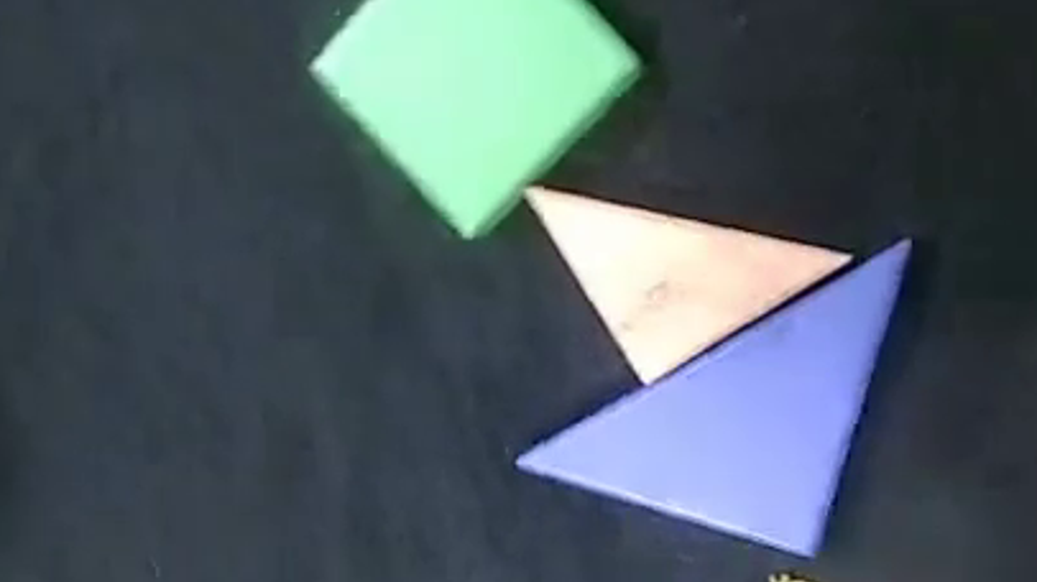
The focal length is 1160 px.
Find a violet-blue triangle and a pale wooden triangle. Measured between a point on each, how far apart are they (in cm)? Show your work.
Violet-blue triangle: pixel (752, 422), depth ≈ 16.8 cm
Pale wooden triangle: pixel (667, 276), depth ≈ 16.7 cm
Offset in the image plane ≈ 2.4 cm
Depth offset = 16.8 − 16.7 = 0.1 cm
Straight-line distance = √(offset in the image plane² + depth offset²) = √(2.4² + 0.1²) = 2.4 cm
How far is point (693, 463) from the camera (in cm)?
17.2
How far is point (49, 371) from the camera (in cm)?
19.9
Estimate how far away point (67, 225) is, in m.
0.192
